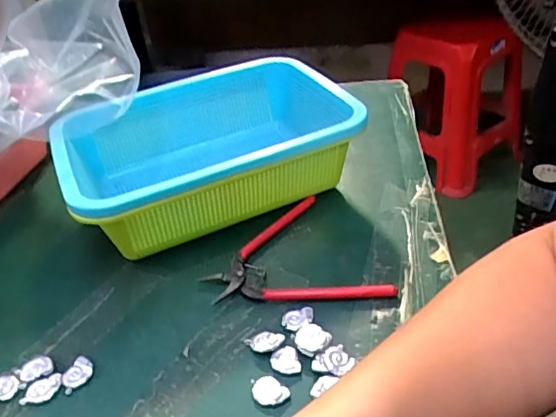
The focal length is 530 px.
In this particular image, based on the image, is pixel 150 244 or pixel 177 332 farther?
pixel 150 244

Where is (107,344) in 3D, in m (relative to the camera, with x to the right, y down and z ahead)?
(-0.127, 0.101, 0.396)

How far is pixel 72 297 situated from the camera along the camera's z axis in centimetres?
43.6

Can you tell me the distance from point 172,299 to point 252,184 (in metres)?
0.115

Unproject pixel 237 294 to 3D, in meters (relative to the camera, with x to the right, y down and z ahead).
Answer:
(-0.031, 0.066, 0.414)

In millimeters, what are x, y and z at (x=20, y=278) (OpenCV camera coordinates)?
(-224, 61, 464)

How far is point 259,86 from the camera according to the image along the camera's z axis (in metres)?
0.585

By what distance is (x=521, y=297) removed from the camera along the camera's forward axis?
30.3 centimetres

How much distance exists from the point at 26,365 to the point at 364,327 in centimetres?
24.3

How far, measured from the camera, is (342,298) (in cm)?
40.2

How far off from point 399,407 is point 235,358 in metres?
0.152

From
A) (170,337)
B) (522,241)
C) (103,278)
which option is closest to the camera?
(522,241)

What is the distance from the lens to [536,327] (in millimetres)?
288

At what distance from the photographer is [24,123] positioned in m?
0.422

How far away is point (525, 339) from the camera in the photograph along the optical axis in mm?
284

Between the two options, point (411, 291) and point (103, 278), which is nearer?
point (411, 291)

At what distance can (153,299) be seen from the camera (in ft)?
1.409

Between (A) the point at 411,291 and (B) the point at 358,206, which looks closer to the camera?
(A) the point at 411,291

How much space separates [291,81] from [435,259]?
0.811 feet

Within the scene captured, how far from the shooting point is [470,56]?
157.5 cm

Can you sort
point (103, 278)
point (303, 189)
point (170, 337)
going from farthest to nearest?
1. point (303, 189)
2. point (103, 278)
3. point (170, 337)

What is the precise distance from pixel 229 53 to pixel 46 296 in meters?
1.702

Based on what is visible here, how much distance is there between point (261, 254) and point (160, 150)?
188mm
